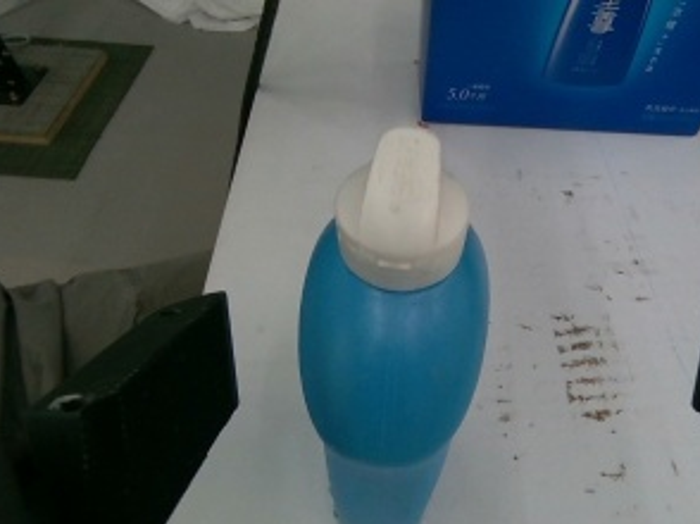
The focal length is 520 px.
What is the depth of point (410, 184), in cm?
11.6
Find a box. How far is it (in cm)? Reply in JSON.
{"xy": [565, 65], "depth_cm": 39.8}
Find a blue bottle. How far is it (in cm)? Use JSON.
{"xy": [396, 291], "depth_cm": 12.6}
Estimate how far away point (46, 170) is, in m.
1.286
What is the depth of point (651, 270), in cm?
36.1
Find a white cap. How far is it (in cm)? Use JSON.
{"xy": [401, 201], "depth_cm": 11.4}
